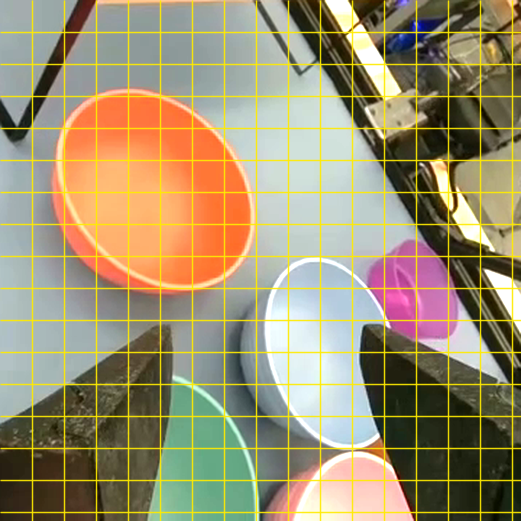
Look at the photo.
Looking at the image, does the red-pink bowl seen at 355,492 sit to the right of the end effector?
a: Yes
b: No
a: Yes

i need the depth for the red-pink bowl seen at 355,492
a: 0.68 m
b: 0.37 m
b: 0.37 m

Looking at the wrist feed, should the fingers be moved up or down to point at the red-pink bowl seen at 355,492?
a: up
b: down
b: down

